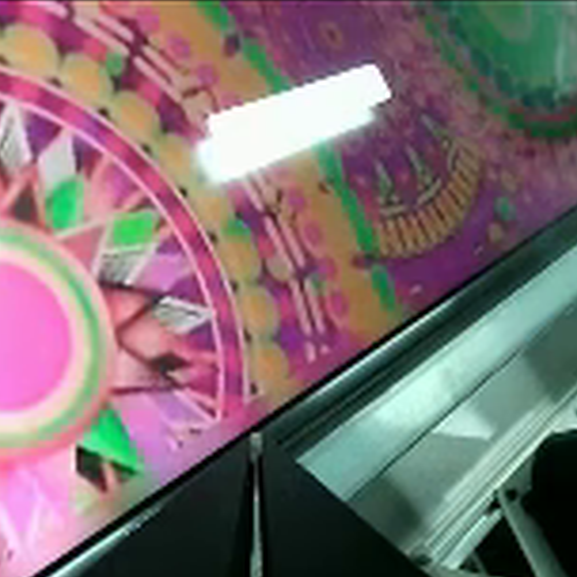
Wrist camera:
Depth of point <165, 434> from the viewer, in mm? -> 491 mm
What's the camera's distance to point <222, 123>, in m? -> 0.59 m
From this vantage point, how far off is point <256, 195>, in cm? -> 59 cm
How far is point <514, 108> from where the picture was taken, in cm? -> 84 cm
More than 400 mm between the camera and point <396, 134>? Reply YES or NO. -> YES
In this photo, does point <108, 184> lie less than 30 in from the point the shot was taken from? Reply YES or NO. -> YES
